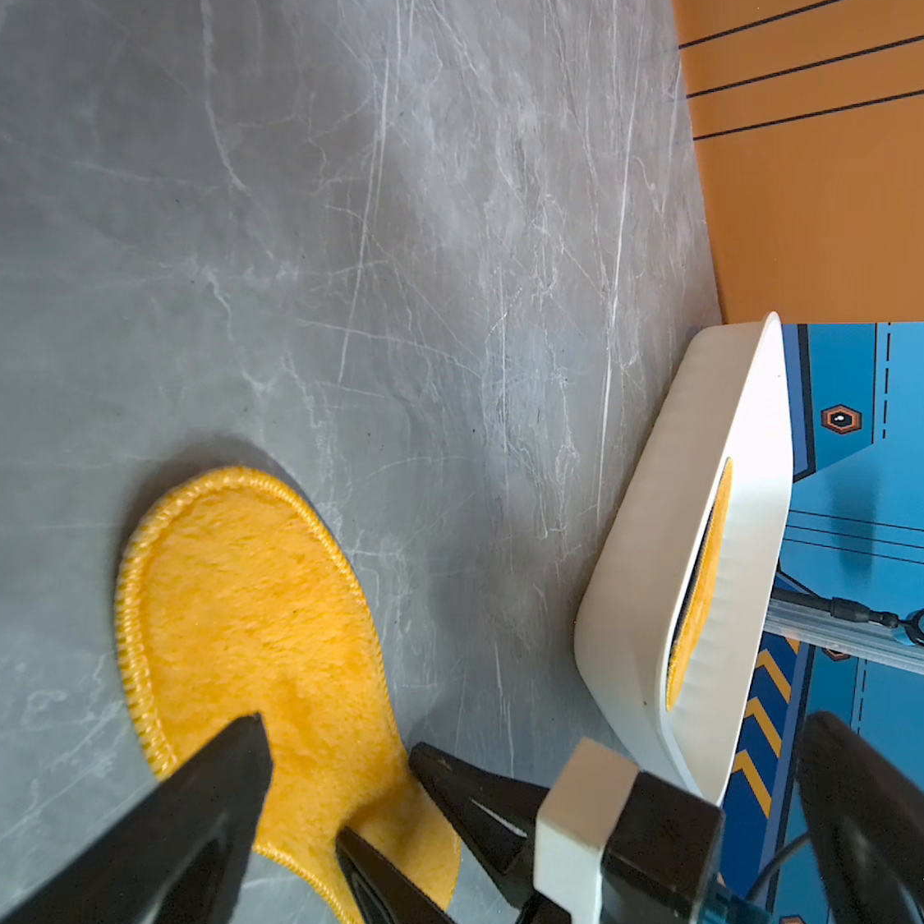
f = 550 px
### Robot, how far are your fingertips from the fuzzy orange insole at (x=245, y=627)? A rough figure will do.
0.13 m

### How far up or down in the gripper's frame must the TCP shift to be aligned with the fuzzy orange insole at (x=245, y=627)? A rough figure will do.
down 0.05 m

